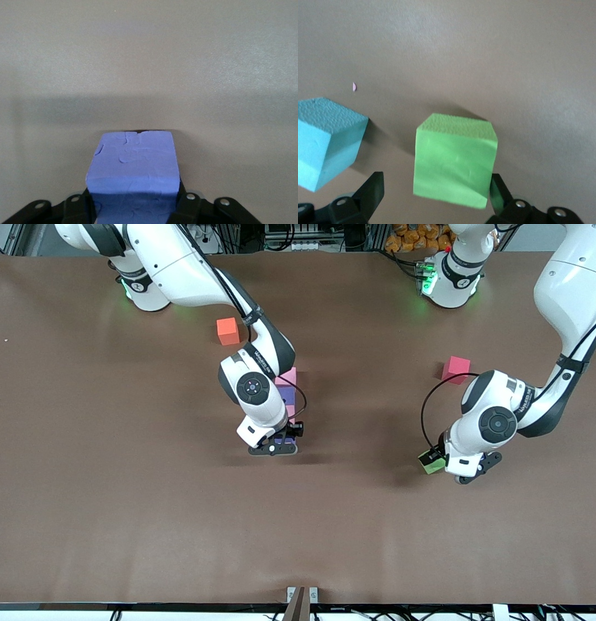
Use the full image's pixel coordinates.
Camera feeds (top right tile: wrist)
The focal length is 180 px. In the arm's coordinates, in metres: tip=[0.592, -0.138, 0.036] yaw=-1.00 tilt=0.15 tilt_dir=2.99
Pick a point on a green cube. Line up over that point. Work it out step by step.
Green cube: at (455, 161)
Going straight down, the gripper lands at: (437, 182)
Error right in the picture ≈ 0.019 m
Error up in the picture ≈ 0.033 m
Picture right, in the arm's axes = (cos(yaw), sin(yaw)) = (cos(-1.00), sin(-1.00)) = (0.540, -0.841)
Picture up, in the arm's axes = (-sin(yaw), cos(yaw)) = (0.841, 0.540)
Move = error right × picture right + error up × picture up = 0.019 × (0.540, -0.841) + 0.033 × (0.841, 0.540) = (0.038, 0.002) m
New position = tip + move = (0.592, -0.138) + (0.038, 0.002) = (0.630, -0.136) m
Distance to move = √(0.038² + 0.002²) = 0.038 m
Already lined up (within 0.02 m)? 0.038 ≥ 0.02, so no
